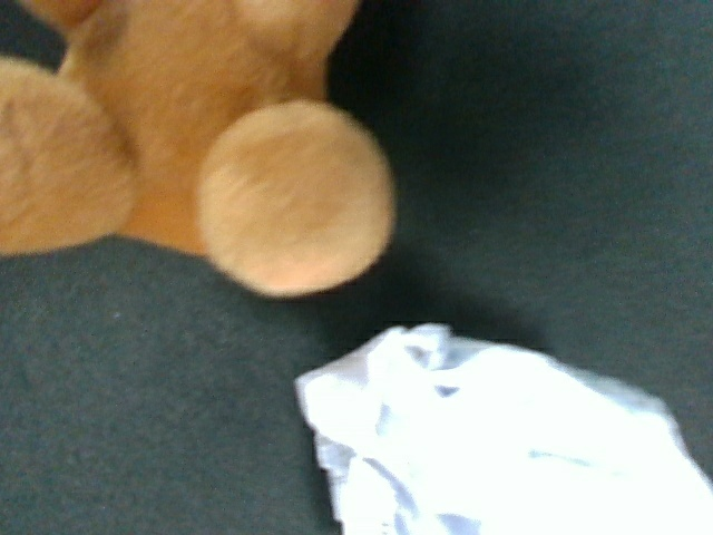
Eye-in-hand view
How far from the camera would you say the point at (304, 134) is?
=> About 3.6 in.
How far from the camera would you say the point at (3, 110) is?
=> About 3.9 in.
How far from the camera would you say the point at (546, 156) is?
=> About 6.2 in.
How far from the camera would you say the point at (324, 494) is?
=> About 6.2 in.
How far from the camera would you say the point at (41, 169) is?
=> About 4.0 in.
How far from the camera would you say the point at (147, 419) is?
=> About 6.3 in.
